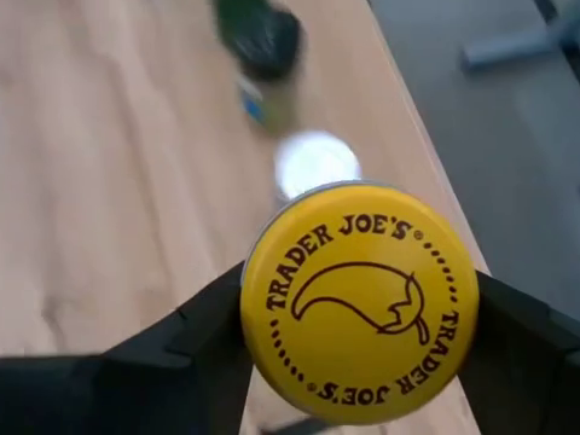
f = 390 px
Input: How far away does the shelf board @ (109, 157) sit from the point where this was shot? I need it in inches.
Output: Somewhere near 19.2 in.
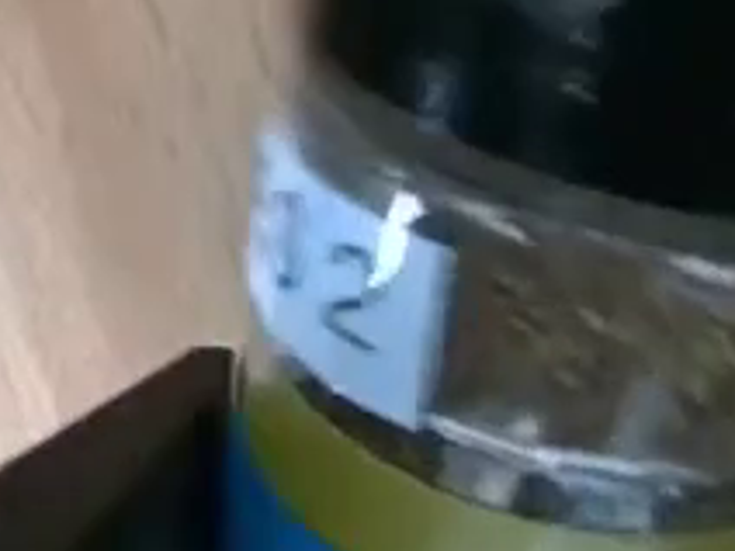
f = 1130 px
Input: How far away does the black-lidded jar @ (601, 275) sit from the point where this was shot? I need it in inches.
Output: Somewhere near 2.5 in.
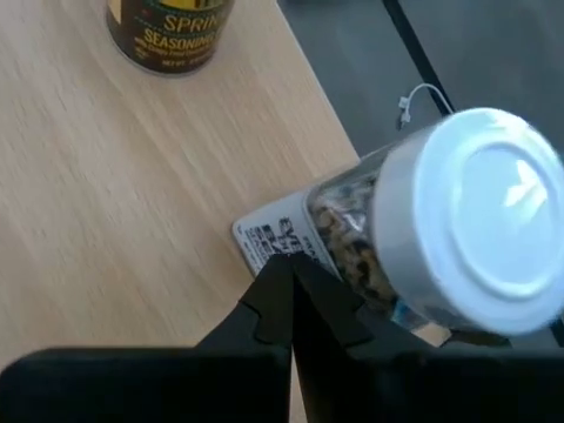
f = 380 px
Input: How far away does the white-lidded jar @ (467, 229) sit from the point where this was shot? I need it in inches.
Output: Somewhere near 2.8 in.
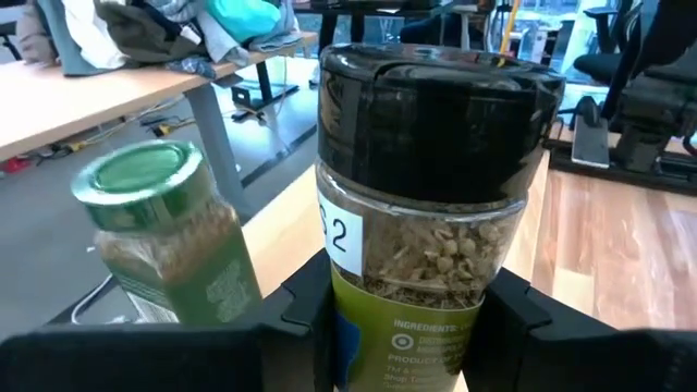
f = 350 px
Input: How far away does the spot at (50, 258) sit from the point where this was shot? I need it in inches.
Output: Somewhere near 61.2 in.
